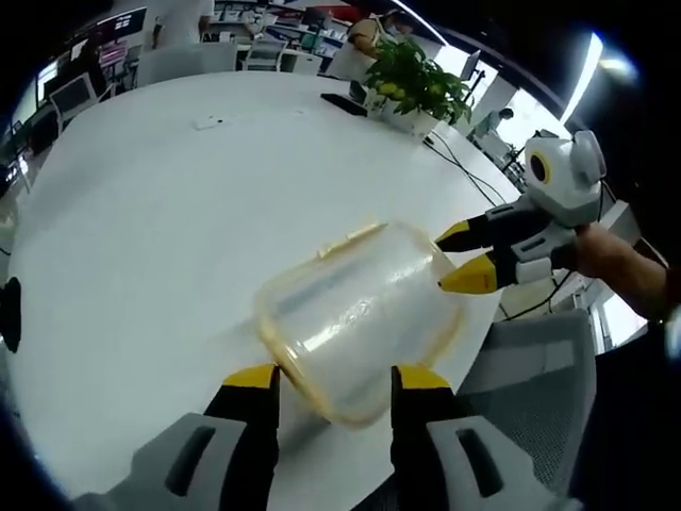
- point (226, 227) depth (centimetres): 22.0
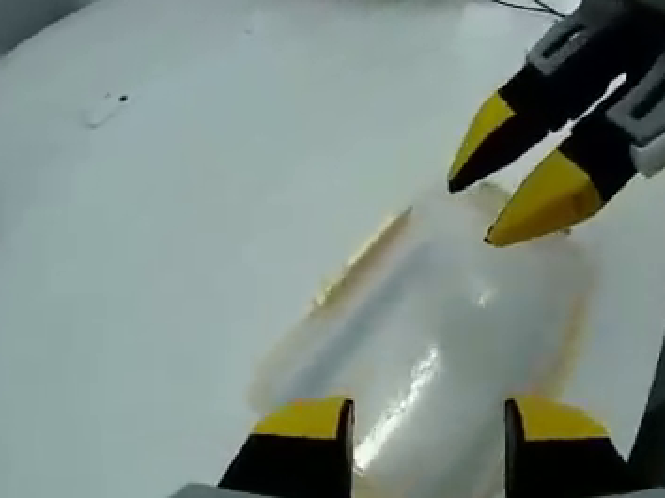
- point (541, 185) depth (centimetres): 13.0
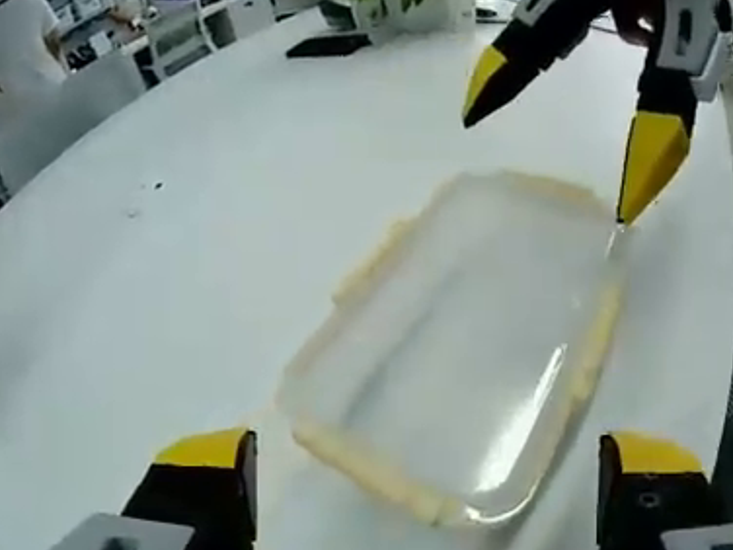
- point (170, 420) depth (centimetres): 23.9
